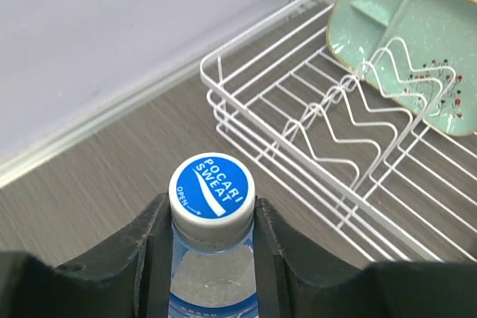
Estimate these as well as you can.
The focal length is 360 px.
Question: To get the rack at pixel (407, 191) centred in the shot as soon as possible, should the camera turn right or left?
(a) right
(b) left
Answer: a

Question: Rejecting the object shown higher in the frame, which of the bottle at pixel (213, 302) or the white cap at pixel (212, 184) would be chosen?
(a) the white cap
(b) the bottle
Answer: b

